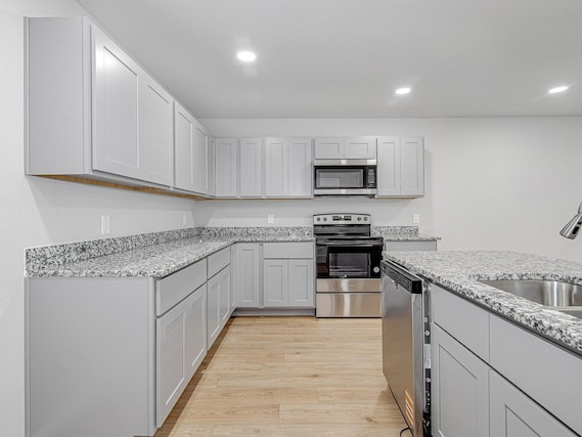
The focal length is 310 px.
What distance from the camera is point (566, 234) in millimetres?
1182

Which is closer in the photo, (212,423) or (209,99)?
(212,423)

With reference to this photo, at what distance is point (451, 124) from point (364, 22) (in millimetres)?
2719

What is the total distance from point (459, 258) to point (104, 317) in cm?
200

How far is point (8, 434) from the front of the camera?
1406 millimetres

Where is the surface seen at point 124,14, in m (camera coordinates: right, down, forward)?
(-1.08, -1.32, 1.96)

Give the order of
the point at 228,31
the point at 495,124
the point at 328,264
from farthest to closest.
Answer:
the point at 495,124 > the point at 328,264 > the point at 228,31

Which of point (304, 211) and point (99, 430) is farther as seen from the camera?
point (304, 211)

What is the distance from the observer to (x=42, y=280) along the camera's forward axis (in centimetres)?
150

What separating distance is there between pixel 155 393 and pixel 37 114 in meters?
1.52

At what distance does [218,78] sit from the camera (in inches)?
113

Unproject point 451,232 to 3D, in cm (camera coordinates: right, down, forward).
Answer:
(219, 20, 421)

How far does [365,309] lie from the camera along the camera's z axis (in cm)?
353

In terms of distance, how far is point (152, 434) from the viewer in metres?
1.50

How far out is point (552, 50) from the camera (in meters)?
2.50

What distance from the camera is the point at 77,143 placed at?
1483mm

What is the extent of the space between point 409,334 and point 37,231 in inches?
78.7

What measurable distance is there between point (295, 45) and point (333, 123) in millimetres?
1944

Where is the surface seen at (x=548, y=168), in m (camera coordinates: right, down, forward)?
(3.52, -0.68, 4.24)

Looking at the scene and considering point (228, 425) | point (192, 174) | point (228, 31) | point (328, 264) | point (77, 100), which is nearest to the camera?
point (77, 100)

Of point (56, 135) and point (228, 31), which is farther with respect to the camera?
point (228, 31)

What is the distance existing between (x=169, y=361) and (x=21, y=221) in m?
1.03

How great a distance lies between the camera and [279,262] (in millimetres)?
3613
